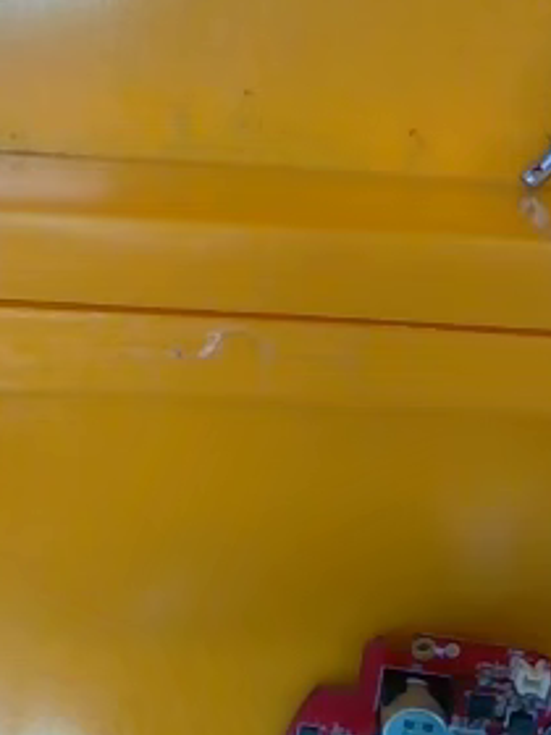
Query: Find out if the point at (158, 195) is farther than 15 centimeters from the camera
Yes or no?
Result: yes
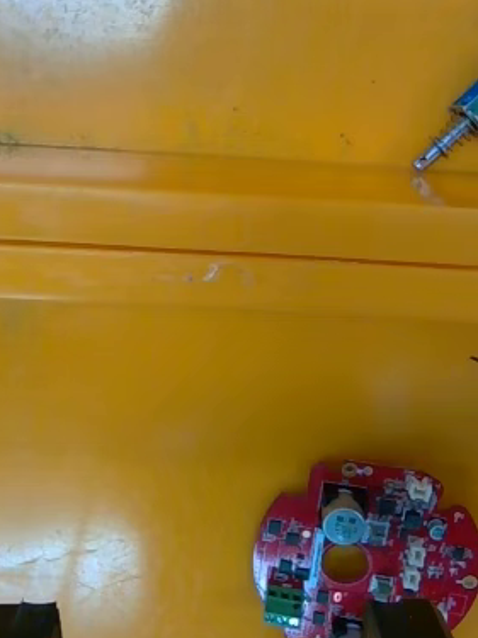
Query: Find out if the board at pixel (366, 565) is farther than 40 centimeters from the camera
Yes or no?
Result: no
